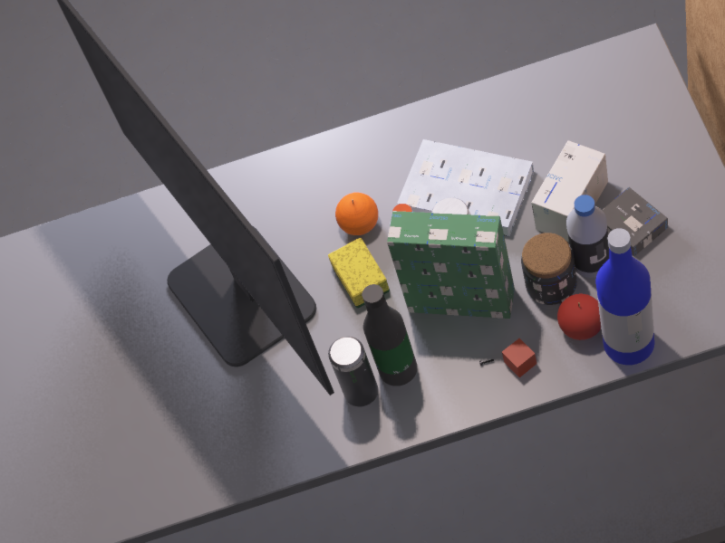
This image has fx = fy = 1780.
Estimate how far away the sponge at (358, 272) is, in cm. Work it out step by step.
Real size: about 6.2 cm
Edge pixels: (342, 282), (376, 262)
Size in the image = sqrt((376 - 342)^2 + (282 - 262)^2) = 39 px
Depth = focal length * real size / size in the image = 1780 * 6.2 / 39 = 283.0 cm
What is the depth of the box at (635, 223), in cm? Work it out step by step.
Real size: about 8.9 cm
Edge pixels: (610, 201), (652, 239)
Size in the image = sqrt((652 - 610)^2 + (239 - 201)^2) = 57 px
Depth = focal length * real size / size in the image = 1780 * 8.9 / 57 = 277.9 cm
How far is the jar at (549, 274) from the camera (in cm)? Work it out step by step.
Real size: about 11.2 cm
Edge pixels: (543, 233), (554, 304)
Size in the image = sqrt((554 - 543)^2 + (304 - 233)^2) = 72 px
Depth = focal length * real size / size in the image = 1780 * 11.2 / 72 = 276.9 cm
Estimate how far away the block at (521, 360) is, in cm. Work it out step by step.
Real size: about 4.6 cm
Edge pixels: (508, 347), (530, 368)
Size in the image = sqrt((530 - 508)^2 + (368 - 347)^2) = 30 px
Depth = focal length * real size / size in the image = 1780 * 4.6 / 30 = 272.9 cm
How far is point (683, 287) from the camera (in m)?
2.69
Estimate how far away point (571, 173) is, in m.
2.73
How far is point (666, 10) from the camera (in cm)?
383.0
